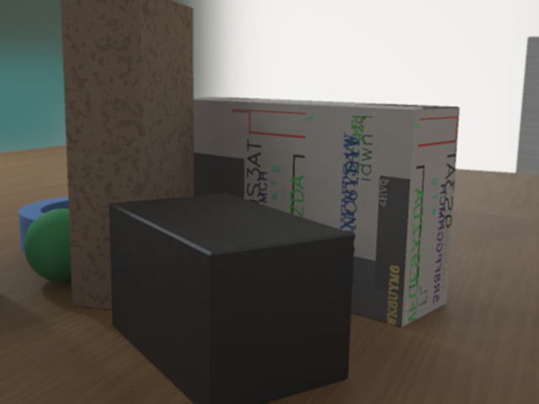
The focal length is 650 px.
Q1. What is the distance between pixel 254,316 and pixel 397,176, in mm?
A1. 107 mm.

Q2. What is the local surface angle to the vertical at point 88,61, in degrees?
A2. 0 deg.

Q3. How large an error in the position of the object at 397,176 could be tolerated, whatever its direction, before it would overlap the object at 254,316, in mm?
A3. 34 mm.

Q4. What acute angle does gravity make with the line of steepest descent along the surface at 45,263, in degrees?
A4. 14 deg.

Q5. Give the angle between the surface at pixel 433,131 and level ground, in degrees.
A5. 90 deg.

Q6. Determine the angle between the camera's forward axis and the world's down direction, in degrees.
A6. 80 deg.

